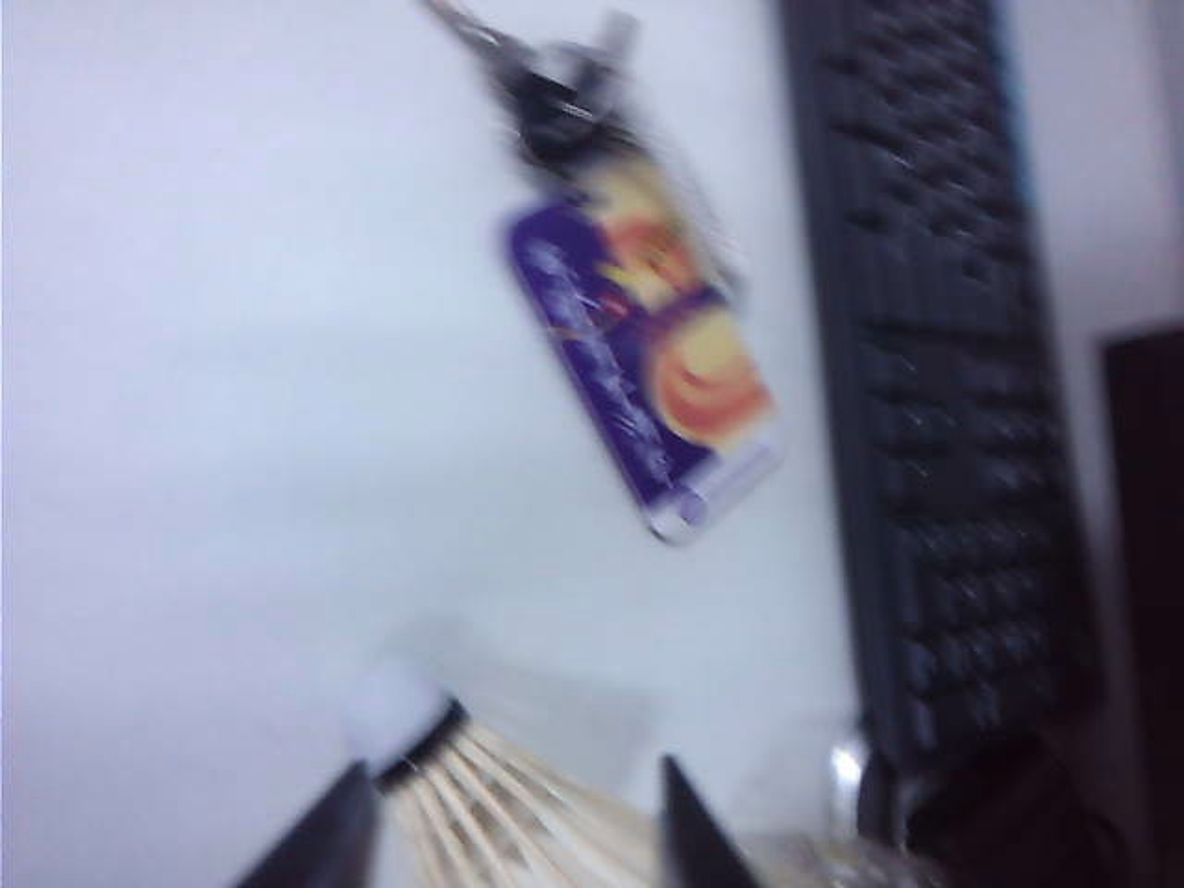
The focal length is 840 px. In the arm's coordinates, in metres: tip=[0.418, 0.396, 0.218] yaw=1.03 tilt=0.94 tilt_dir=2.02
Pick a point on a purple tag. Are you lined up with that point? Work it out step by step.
Purple tag: pixel (637, 380)
Spot straight below the gripper: (238, 677)
Offset right in the image ≈ 0.106 m
Offset up in the image ≈ 0.087 m
Image right, in the arm's axes = (cos(yaw), sin(yaw)) = (cos(1.03), sin(1.03)) = (0.515, 0.857)
Image up, in the arm's axes = (-sin(yaw), cos(yaw)) = (-0.857, 0.515)
Move = offset right · image right + offset up · image up = 0.106 · (0.515, 0.857) + 0.087 · (-0.857, 0.515) = (-0.020, 0.136) m
Target = tip + move = (0.418, 0.396) + (-0.020, 0.136) = (0.398, 0.532) m
Length of the move = √((-0.020)² + 0.136²) = 0.137 m
Lined up (within 0.02 m)? 0.137 ≥ 0.02, so no
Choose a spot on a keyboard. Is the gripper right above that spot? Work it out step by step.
Keyboard: pixel (944, 372)
Spot straight below the gripper: (238, 677)
Offset right in the image ≈ 0.228 m
Offset up in the image ≈ 0.106 m
Image right, in the arm's axes = (cos(yaw), sin(yaw)) = (cos(1.03), sin(1.03)) = (0.515, 0.857)
Image up, in the arm's axes = (-sin(yaw), cos(yaw)) = (-0.857, 0.515)
Move = offset right · image right + offset up · image up = 0.228 · (0.515, 0.857) + 0.106 · (-0.857, 0.515) = (0.027, 0.250) m
Target = tip + move = (0.418, 0.396) + (0.027, 0.250) = (0.445, 0.646) m
Length of the move = √(0.027² + 0.250²) = 0.251 m
Lined up (within 0.02 m)? 0.251 ≥ 0.02, so no
